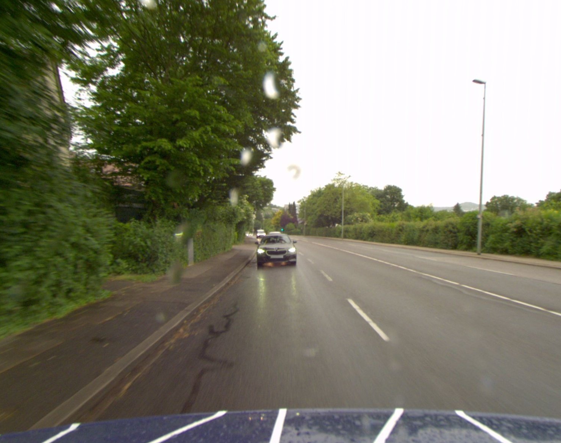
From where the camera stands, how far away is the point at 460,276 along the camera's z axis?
11.9 metres

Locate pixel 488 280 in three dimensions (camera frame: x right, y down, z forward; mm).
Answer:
(6922, 1962, 11331)

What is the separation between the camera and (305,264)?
55.8ft

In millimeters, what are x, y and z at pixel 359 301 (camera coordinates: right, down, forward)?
(1872, 1892, 8070)

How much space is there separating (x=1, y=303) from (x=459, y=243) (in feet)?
89.7

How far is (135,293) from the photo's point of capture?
8.78m

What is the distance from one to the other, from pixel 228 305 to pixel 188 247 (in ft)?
23.2

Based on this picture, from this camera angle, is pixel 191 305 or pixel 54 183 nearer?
pixel 54 183

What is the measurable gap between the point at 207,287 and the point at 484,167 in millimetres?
18244

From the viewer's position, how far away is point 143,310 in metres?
6.97

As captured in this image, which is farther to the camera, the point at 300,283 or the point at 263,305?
the point at 300,283

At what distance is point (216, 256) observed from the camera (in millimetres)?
20546

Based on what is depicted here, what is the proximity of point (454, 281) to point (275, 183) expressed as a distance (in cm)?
4033

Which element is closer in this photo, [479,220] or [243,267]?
[243,267]

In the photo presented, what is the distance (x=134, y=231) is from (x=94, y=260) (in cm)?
394

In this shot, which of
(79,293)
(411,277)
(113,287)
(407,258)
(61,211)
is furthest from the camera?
(407,258)

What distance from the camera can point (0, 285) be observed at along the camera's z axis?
4.54 metres

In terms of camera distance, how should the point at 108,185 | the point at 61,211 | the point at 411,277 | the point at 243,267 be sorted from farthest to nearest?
the point at 243,267 > the point at 108,185 > the point at 411,277 > the point at 61,211

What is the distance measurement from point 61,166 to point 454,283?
410 inches

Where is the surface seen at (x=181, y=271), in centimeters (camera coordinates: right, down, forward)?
(-383, 196, 1324)

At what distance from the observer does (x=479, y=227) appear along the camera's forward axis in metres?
23.5

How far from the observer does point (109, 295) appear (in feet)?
27.4

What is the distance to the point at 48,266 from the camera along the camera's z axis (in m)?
5.54
